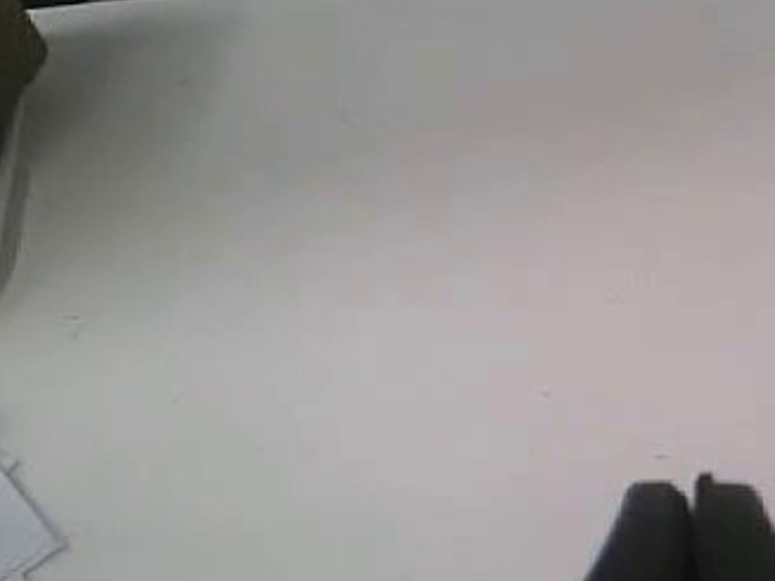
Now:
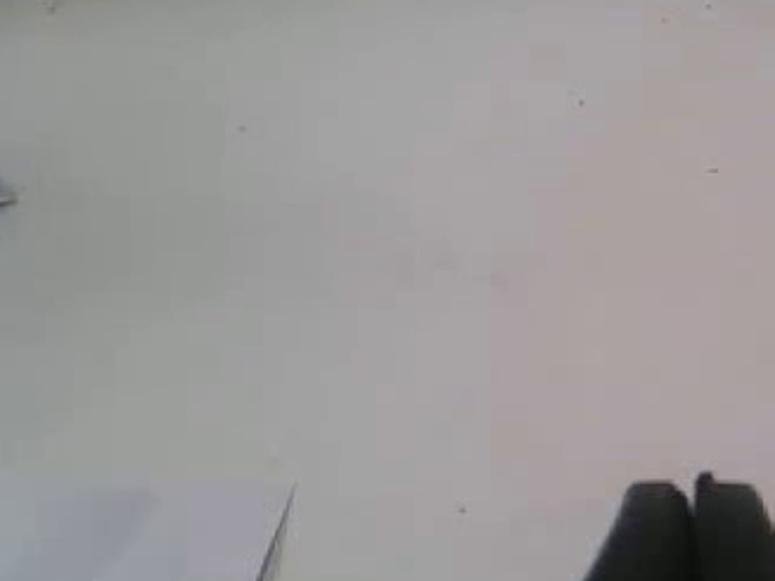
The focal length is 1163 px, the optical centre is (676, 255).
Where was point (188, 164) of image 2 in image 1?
[213, 493]
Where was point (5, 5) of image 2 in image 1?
[34, 336]
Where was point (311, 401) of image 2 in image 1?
out of view
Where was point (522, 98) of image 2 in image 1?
[494, 395]
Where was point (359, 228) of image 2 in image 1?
[365, 547]
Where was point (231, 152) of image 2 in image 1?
[248, 477]
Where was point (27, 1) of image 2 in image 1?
[52, 329]
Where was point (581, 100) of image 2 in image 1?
[545, 393]
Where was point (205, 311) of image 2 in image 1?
out of view
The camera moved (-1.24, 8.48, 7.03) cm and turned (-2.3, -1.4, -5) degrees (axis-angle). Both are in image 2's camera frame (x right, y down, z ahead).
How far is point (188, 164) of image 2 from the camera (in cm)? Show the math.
Match in image 1: (213, 493)
Lens distortion: small
With the camera's turn undone = (213, 493) rotated by (2.3, 1.4, 5) degrees = (232, 404)
Disparity in y = 404 − 164 = 240 px
Pixels from centre = 404 − 255 = 149 px
Depth = (focal length × move down − pixels from centre × move ahead) ÷ disparity = (1163 × 8.48 − 149 × 7.03) ÷ 240 = (9862.24 − 1047.47) ÷ 240 = 8814.77 ÷ 240 = 36.7 cm
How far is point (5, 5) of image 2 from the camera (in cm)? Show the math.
Match in image 1: (34, 336)
Lens distortion: too large to triangulate
Estimated depth ≈ 44.5 cm
